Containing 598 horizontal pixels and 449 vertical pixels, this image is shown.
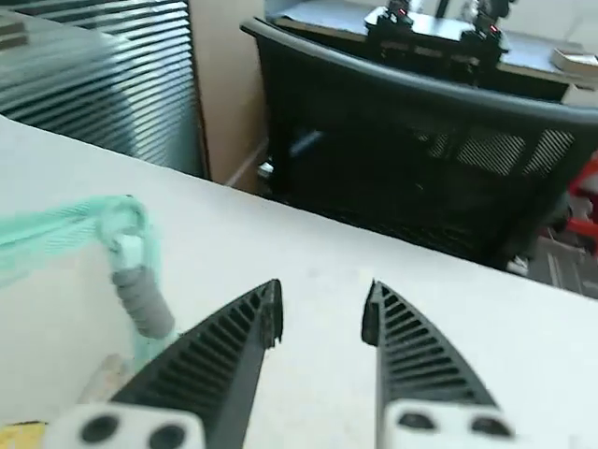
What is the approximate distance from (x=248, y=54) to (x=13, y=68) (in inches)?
32.95

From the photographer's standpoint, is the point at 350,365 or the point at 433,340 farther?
the point at 350,365

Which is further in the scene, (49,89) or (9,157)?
(49,89)

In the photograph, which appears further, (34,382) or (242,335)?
(34,382)

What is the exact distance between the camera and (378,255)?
0.492 m

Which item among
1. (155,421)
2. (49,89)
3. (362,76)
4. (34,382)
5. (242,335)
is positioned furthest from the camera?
(49,89)

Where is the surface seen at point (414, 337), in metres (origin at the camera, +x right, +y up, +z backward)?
(0.026, -0.028, -0.105)

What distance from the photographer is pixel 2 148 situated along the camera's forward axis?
0.585 meters

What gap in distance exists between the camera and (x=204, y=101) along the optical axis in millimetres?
1237

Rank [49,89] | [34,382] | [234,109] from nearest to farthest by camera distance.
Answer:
[34,382] < [49,89] < [234,109]

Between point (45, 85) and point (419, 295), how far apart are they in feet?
2.753

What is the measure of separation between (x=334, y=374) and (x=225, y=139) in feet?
3.869

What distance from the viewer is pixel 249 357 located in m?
0.103

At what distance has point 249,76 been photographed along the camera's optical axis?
60.06 inches

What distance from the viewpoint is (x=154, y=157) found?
1221 mm

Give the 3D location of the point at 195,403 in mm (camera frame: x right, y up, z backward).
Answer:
(-22, -34, -80)

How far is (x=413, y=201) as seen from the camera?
0.631 meters

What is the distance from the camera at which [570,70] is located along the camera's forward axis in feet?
4.932

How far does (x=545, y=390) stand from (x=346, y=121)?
1.229 feet

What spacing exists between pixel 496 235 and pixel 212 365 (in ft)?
2.057

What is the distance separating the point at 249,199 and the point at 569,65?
1.475m

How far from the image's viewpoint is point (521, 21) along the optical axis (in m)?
1.801

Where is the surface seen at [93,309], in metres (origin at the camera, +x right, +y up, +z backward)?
(-0.197, -0.077, -0.387)
